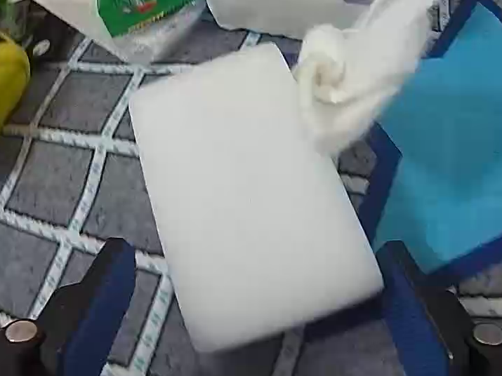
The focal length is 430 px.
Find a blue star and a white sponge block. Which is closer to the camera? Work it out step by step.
Blue star: at (501, 146), depth ≈ 13.4 cm
White sponge block: at (264, 241), depth ≈ 10.6 cm
Comparison: 10.6 < 13.4
Answer: white sponge block
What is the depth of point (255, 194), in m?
0.110
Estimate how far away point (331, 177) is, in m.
0.111
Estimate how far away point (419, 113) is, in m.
0.150
